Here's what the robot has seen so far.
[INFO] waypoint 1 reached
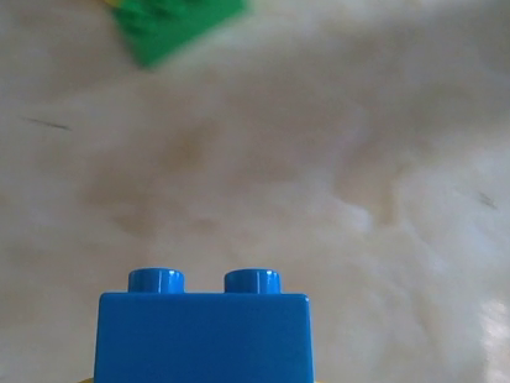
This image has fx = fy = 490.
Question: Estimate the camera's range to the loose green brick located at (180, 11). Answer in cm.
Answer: 23.1 cm

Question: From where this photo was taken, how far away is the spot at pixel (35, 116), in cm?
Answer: 23.2 cm

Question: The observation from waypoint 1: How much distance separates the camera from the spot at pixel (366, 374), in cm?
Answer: 16.4 cm

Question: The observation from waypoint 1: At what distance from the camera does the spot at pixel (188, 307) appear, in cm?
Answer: 7.0 cm

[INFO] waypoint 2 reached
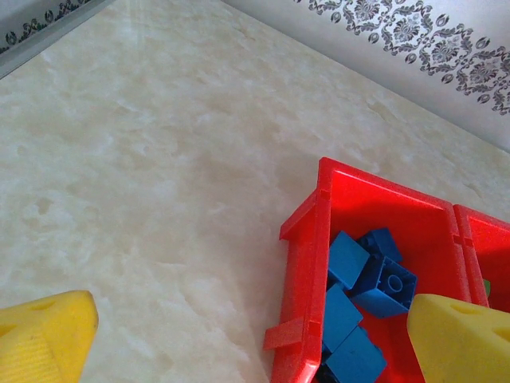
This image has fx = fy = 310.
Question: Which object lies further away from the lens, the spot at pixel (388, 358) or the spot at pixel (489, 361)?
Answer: the spot at pixel (388, 358)

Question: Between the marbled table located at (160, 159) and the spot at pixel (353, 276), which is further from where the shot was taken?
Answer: the marbled table located at (160, 159)

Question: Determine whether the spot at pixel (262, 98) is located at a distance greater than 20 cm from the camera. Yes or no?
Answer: yes

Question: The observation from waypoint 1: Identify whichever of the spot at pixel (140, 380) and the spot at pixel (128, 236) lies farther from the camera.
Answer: the spot at pixel (128, 236)

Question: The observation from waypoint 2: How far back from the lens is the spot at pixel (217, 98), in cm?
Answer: 34.8 cm

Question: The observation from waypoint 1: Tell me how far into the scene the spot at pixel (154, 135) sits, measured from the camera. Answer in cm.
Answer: 22.1 cm

